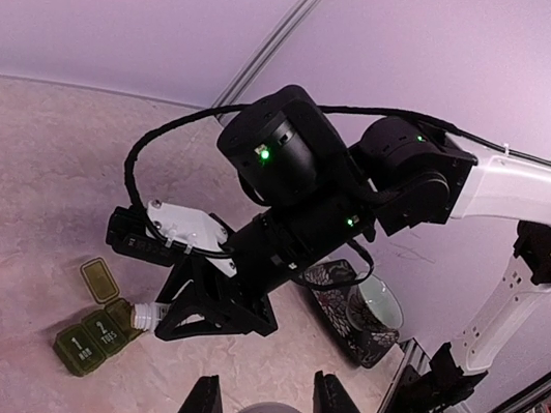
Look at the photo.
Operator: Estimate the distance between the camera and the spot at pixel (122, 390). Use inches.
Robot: 10.8
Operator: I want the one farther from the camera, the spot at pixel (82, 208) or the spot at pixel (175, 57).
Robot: spot at pixel (175, 57)
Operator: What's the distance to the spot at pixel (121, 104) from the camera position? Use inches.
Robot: 24.1
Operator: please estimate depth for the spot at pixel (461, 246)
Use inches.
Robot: 26.9
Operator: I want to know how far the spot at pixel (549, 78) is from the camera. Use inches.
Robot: 21.8
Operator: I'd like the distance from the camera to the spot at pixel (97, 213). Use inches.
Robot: 15.8
